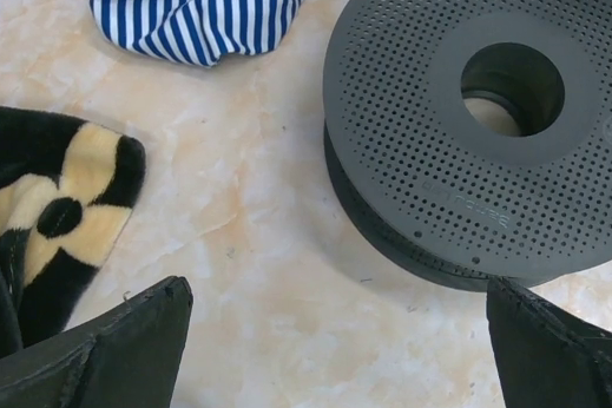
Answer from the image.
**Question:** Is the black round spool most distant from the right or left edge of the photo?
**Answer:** Left

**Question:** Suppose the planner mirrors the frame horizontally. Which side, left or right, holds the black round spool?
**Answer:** Left

